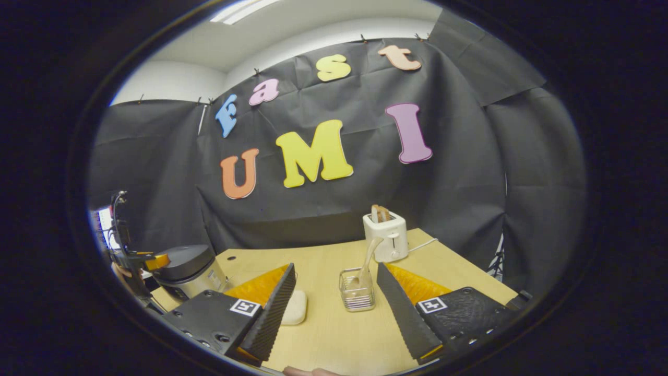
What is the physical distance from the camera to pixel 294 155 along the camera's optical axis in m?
0.808

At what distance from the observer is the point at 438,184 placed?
2.138 ft

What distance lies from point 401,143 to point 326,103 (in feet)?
1.450

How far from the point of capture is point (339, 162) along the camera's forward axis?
0.746m

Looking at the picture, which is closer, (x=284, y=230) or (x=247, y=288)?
(x=247, y=288)

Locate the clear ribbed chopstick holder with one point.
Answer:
(358,293)

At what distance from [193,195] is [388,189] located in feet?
4.128

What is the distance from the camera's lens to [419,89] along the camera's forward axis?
55.6 centimetres

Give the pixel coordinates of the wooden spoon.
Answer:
(368, 258)

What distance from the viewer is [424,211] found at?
0.715 meters

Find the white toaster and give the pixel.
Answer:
[385, 236]

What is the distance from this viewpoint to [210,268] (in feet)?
1.214

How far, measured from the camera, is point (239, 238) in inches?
38.21

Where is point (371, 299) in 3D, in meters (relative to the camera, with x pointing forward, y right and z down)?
(0.306, 0.088, 0.231)

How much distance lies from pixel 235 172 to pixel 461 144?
1.228 m

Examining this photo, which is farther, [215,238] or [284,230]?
[215,238]

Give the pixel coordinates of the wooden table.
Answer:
(334, 334)

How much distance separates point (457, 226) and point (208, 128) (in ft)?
5.732

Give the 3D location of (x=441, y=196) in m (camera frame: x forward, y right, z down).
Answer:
(0.657, 0.495, -0.041)

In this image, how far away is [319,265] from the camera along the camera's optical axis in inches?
24.47
